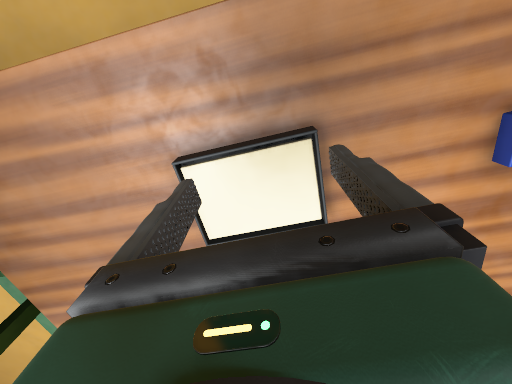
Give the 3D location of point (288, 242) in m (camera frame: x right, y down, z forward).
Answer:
(0.010, 0.016, 0.071)

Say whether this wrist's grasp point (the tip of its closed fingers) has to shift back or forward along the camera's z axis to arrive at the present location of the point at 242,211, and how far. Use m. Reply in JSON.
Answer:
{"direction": "forward", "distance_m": 0.127}

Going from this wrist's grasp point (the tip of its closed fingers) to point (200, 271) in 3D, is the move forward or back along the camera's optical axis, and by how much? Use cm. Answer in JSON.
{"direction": "back", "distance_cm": 11.6}

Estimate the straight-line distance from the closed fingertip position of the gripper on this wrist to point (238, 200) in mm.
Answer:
125

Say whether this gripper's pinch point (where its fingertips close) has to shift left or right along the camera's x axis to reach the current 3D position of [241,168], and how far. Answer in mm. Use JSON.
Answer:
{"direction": "left", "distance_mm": 22}

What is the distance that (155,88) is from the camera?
265 mm

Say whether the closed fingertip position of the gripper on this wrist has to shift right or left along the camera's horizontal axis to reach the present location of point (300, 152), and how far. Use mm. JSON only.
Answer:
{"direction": "right", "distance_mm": 49}

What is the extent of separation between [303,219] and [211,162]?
14.7 cm

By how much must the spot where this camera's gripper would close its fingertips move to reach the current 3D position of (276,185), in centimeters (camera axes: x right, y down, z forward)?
(2.2, 0.4, 10.8)

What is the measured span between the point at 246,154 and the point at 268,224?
106 millimetres

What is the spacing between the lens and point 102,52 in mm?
250

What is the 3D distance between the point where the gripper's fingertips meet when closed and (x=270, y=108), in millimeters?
124

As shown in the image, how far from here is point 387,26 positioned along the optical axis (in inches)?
9.23

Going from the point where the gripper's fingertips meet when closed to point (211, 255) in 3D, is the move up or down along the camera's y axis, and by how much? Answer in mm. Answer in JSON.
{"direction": "down", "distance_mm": 34}

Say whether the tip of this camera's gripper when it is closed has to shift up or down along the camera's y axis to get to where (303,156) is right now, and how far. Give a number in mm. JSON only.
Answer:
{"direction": "up", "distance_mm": 30}

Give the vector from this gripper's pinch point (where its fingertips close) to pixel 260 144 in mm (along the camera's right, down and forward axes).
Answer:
(1, -43, 81)

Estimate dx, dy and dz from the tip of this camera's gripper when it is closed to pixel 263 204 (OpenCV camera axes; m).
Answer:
(0.006, 0.030, 0.121)

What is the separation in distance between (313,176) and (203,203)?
14.9 centimetres

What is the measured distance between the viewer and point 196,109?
0.274 m

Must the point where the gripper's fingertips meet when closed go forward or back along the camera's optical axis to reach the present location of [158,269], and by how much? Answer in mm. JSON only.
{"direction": "back", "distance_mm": 111}
